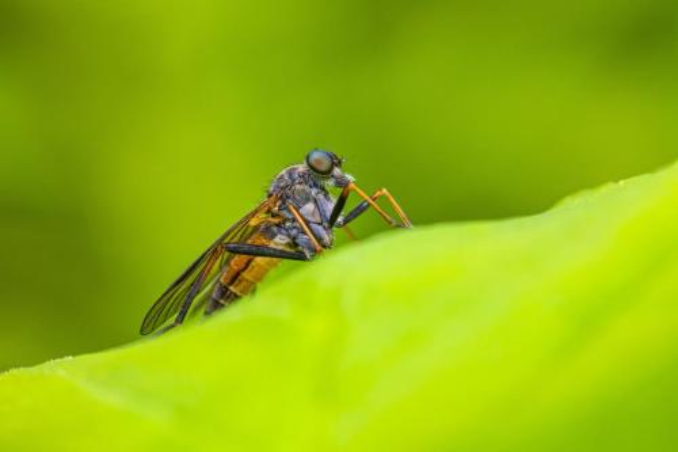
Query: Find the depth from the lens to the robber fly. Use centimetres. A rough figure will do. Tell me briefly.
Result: Roughly 7cm.
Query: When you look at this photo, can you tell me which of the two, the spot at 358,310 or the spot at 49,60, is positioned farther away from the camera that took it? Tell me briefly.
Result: The spot at 49,60, I'd say.
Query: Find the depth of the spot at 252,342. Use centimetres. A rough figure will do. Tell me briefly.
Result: Estimated at 4cm.
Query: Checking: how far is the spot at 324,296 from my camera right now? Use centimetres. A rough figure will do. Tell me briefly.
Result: Around 4cm.
